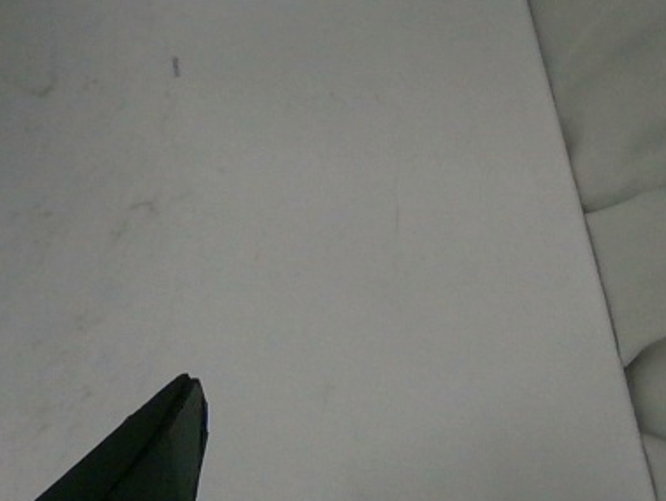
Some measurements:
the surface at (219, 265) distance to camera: 319 millimetres
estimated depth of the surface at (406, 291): 353 millimetres
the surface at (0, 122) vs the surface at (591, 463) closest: the surface at (0, 122)
